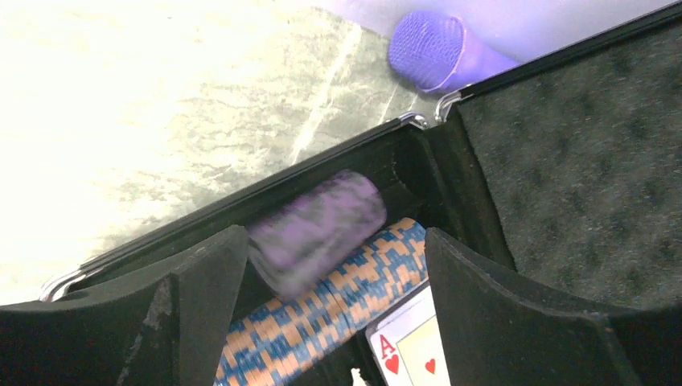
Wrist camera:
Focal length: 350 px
Q: Farther one, the spot at pixel <54, 312> or the spot at pixel <653, 46>?
A: spot at pixel <653, 46>
Q: From the camera, how far is the spot at pixel <167, 195> (cm)? Number only.
A: 18.4
Q: How far back from the lens is the spot at pixel <397, 130> (cm)? Number only.
A: 21.0
